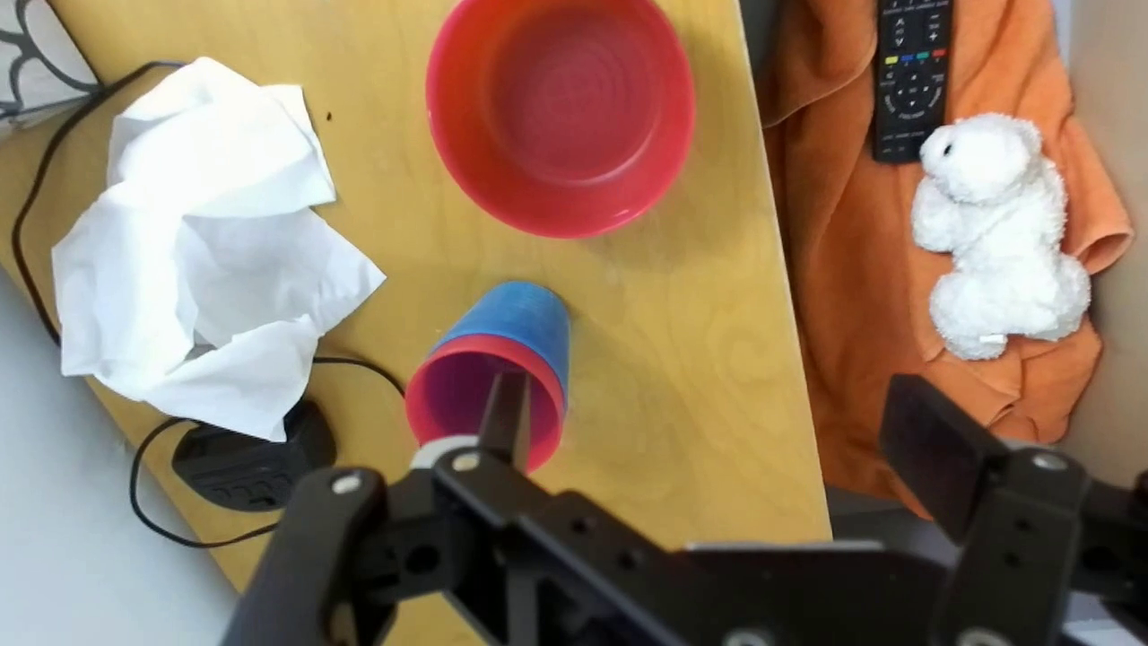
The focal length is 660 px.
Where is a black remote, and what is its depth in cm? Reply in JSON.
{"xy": [899, 113], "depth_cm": 48.9}
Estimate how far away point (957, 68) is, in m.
0.48
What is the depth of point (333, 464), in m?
0.46
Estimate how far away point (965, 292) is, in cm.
48.6
